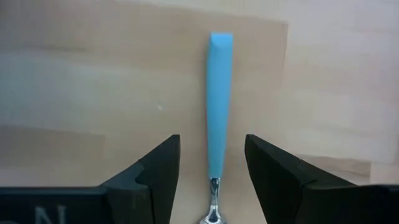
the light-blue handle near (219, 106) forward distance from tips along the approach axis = 2.2cm
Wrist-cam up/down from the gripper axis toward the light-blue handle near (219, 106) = Up
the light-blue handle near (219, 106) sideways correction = Right: 0.2cm
